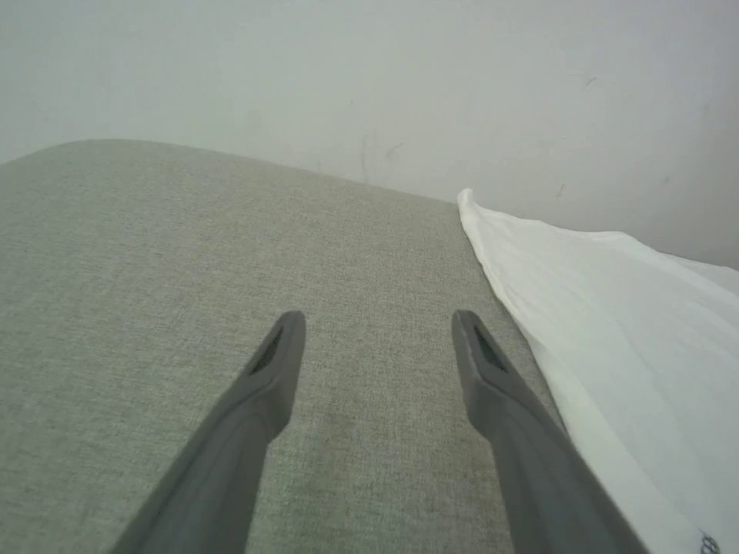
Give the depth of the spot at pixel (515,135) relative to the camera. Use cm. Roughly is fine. ~43 cm
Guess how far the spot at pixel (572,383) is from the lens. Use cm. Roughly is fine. ~17 cm
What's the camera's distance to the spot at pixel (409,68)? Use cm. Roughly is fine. ~39 cm
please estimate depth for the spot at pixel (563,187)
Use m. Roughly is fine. ~0.46 m
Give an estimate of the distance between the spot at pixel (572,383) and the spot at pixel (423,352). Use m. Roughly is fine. ~0.07 m
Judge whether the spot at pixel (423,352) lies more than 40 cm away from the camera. No
